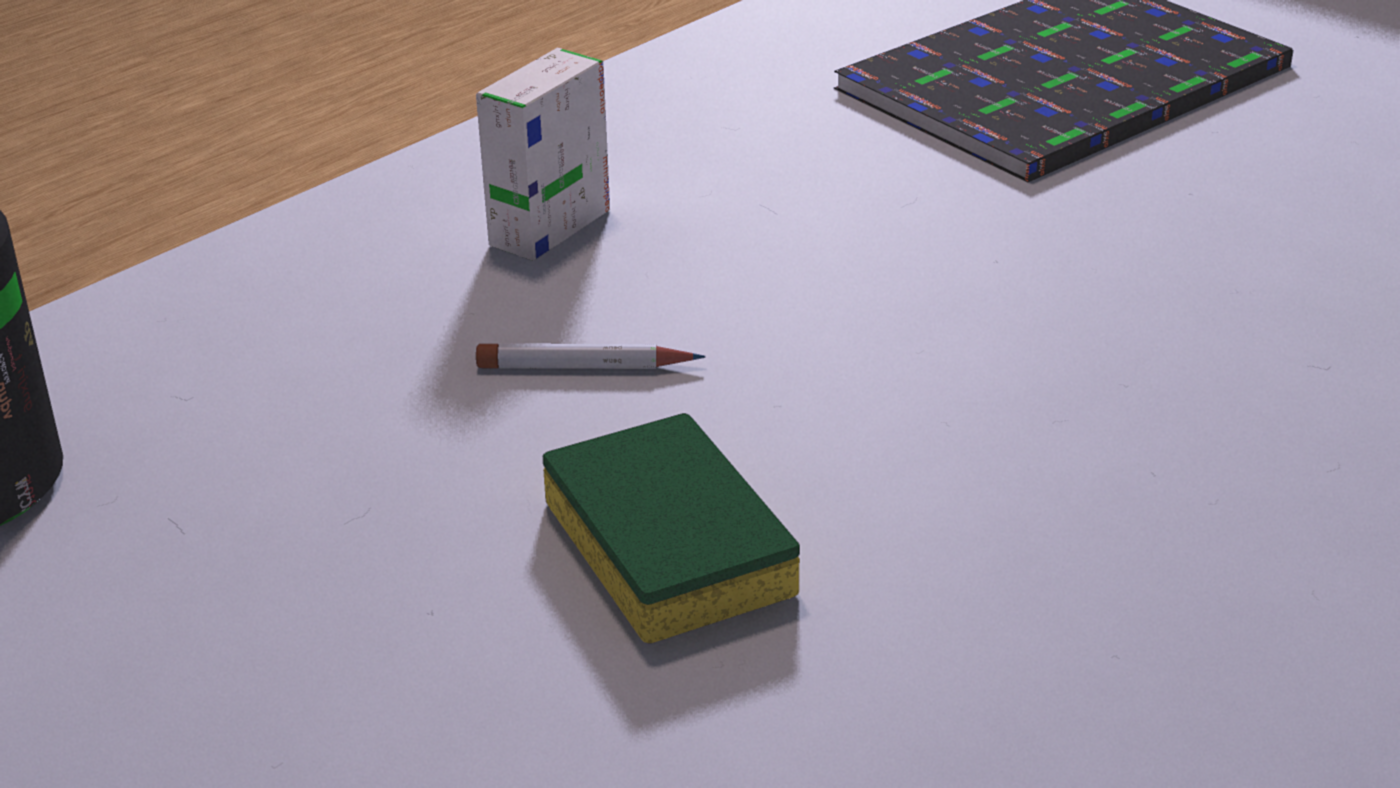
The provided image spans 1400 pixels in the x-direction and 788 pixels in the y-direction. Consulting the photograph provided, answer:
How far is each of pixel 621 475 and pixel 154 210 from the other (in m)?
2.27

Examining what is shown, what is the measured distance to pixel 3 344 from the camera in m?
0.81

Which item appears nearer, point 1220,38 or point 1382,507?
point 1382,507

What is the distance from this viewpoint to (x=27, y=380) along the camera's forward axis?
2.709 ft

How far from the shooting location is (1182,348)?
94.4 centimetres

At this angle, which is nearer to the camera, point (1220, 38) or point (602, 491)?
point (602, 491)

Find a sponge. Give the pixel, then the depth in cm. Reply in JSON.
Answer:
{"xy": [670, 527], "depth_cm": 79.2}

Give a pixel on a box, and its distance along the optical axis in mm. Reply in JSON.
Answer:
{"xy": [544, 152], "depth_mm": 999}

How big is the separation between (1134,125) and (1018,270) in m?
0.17

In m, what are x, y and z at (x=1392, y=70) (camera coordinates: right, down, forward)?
(0.416, -0.194, 1.197)

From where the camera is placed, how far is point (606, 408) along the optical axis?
2.983 ft

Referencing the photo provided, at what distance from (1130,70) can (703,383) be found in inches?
15.76

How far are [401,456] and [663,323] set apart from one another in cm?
15.8

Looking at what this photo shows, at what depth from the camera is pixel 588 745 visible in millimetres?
728

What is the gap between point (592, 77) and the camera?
1013mm

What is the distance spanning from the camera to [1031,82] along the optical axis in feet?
3.81

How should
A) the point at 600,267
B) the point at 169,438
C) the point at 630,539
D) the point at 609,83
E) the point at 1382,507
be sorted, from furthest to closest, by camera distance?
1. the point at 609,83
2. the point at 600,267
3. the point at 169,438
4. the point at 1382,507
5. the point at 630,539

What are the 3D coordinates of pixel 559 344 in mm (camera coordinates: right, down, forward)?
(-66, -23, 934)

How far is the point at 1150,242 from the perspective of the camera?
40.49 inches
